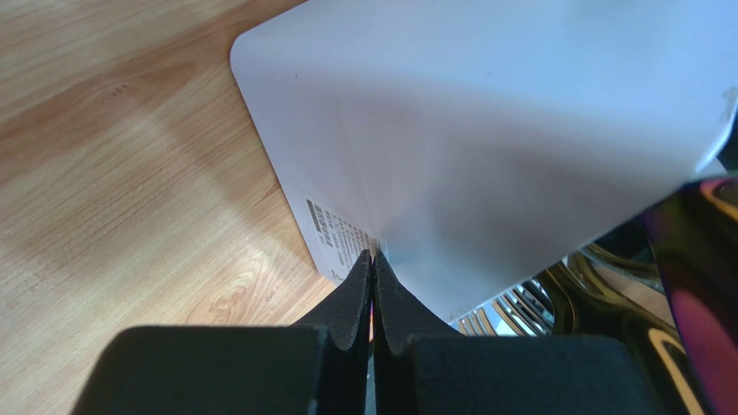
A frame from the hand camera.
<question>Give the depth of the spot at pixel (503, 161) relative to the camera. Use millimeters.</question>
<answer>Its depth is about 80 mm.</answer>
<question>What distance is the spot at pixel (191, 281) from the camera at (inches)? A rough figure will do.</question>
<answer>6 in.</answer>
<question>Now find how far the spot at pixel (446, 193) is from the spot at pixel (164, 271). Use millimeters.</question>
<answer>approx 112 mm</answer>
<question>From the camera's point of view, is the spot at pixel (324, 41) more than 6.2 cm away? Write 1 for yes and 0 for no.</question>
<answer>1</answer>
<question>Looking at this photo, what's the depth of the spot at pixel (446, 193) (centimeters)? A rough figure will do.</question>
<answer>About 10 cm from the camera.</answer>
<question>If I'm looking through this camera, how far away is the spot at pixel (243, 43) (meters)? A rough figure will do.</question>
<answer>It's roughly 0.13 m from the lens.</answer>
